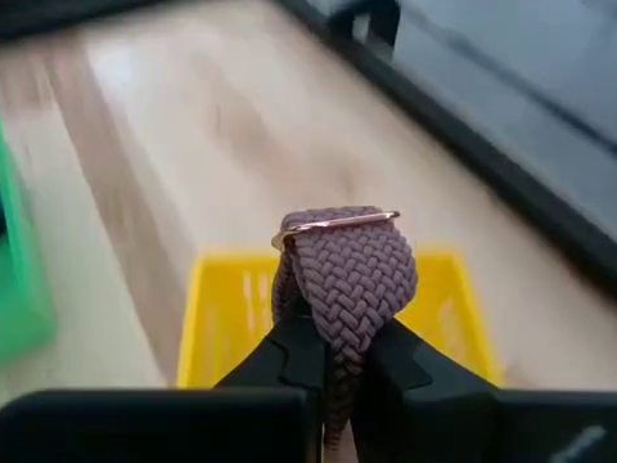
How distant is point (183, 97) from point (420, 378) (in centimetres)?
31.9

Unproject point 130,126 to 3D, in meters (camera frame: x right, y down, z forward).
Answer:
(-0.133, -0.078, 0.307)

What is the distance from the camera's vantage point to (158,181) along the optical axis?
0.275m

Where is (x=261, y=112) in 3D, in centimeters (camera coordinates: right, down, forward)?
(-3.6, -9.1, 32.0)

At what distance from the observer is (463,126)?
11.71 inches

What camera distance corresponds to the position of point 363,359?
76 millimetres

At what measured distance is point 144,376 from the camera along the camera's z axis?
0.653ft

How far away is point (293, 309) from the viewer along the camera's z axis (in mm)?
91

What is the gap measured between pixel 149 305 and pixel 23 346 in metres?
0.062

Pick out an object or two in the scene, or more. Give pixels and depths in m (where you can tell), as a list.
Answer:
- mauve braided watch band [346,277]
- yellow tray [221,323]: 0.183 m

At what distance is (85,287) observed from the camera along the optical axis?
226mm

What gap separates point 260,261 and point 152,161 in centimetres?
15.5

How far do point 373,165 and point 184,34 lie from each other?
0.234 meters

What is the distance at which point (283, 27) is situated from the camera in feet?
1.304

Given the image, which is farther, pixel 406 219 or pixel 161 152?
pixel 161 152

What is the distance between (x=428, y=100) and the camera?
12.39 inches

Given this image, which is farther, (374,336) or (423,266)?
(423,266)

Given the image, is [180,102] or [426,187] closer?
[426,187]
